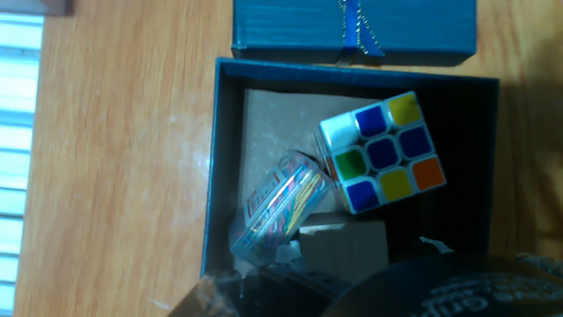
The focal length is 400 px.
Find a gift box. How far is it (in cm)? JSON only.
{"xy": [391, 32], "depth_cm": 24.6}
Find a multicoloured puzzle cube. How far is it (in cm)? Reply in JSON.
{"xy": [374, 140], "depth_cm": 21.9}
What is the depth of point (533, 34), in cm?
28.0
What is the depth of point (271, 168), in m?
0.274
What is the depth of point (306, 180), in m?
0.226
